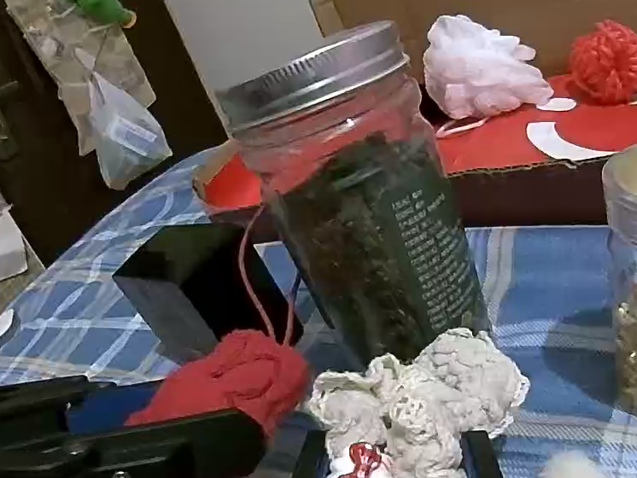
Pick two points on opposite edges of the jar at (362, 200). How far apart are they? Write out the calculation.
Physical size ≈ 5.2 cm
Edge pixels: (280, 231), (442, 171)
Size in the image = sqrt((442 - 280)^2 + (231 - 171)^2) = 173 px
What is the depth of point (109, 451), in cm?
11.1
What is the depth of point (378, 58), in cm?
12.6
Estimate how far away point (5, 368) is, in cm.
36.4
